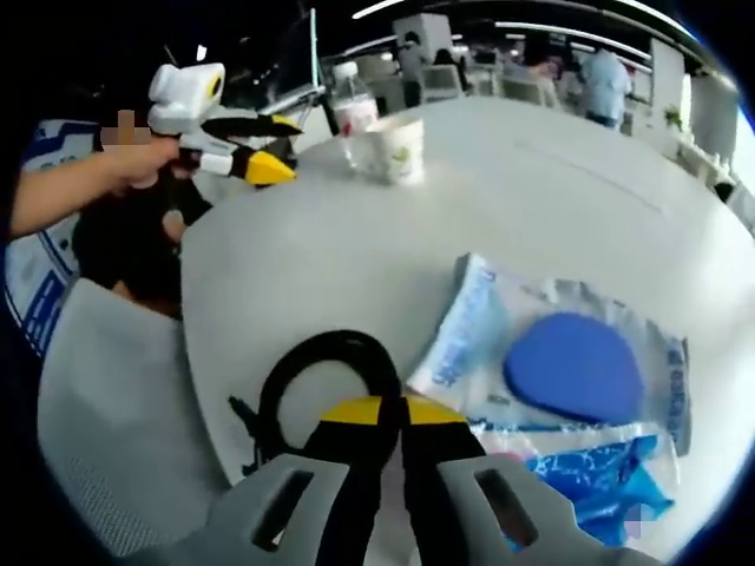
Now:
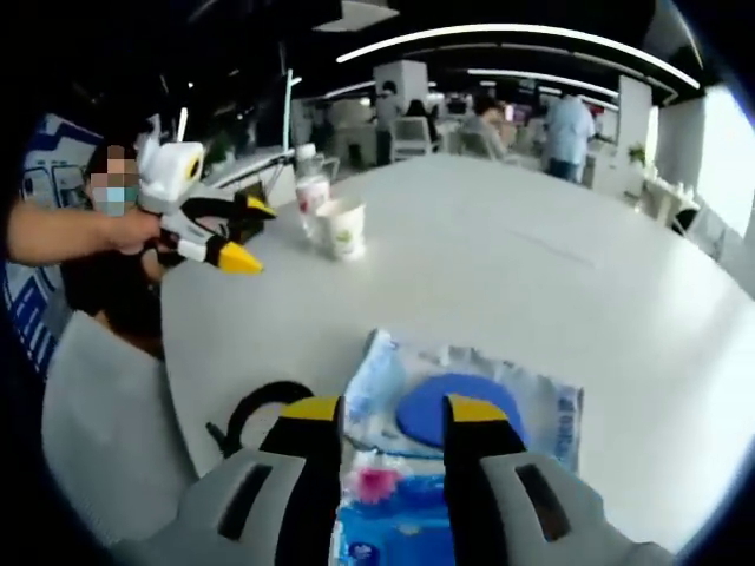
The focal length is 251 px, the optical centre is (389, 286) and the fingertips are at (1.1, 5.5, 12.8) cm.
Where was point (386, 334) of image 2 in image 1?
[480, 260]
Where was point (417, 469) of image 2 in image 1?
[540, 447]
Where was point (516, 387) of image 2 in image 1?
[628, 332]
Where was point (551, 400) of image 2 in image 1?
[661, 350]
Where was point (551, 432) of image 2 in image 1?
[665, 389]
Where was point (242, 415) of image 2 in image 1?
[279, 383]
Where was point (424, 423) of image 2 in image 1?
[540, 382]
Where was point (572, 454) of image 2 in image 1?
[685, 415]
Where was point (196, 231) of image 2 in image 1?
[220, 145]
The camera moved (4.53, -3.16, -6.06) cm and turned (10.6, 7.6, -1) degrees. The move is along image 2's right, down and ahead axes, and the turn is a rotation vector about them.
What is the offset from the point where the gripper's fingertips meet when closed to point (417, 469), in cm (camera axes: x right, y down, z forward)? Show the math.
Match in image 1: (540, 447)
Lens distortion: too large to triangulate
Estimated depth ≈ 14.7 cm
Right of the camera ≈ 2.0 cm
Down from the camera ≈ 13.5 cm
From the fingertips = (right, down, depth) - fingertips = (2.0, 13.5, 14.7) - (1.1, 5.5, 12.8) = (0.9, 8.0, 1.9) cm
Between the fingers? no
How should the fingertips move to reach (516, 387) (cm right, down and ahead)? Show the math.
Match in image 1: (628, 332)
Lens distortion: too large to triangulate
Estimated depth ≈ 19.2 cm
Right of the camera ≈ 11.4 cm
Down from the camera ≈ 9.1 cm
From the fingertips = (right, down, depth) - fingertips = (11.4, 9.1, 19.2) - (1.1, 5.5, 12.8) = (10.3, 3.6, 6.4) cm
Between the fingers? no
